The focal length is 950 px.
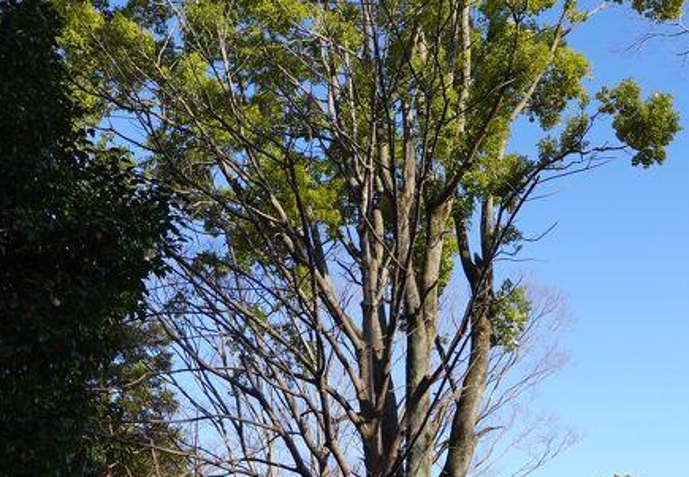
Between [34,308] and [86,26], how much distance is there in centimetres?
233

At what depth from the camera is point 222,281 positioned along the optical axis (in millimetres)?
7990

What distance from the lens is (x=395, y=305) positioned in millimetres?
5510

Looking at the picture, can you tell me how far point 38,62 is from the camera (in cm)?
642

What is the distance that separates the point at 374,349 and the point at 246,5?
283cm

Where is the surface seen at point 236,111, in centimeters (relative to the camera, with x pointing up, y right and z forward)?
(83, -70, 620)

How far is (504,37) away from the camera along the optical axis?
7673 mm

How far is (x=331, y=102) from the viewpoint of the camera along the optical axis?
22.2 feet

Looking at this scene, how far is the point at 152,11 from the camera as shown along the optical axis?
743 centimetres

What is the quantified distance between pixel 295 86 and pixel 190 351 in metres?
2.31

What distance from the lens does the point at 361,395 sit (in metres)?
5.91

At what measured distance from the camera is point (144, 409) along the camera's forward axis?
12600 millimetres

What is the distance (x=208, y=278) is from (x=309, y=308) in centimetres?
116

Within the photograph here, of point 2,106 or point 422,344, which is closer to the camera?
point 2,106

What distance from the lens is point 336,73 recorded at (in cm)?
694

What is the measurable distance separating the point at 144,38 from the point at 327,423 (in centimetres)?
344

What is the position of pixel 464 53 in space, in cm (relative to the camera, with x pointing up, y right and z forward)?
(151, 98, 766)

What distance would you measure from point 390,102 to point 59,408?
9.41ft

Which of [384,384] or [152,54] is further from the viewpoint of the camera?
[152,54]

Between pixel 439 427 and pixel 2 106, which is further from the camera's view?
pixel 439 427

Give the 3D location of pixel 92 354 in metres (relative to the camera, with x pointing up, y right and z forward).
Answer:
(-0.76, -1.67, 6.36)
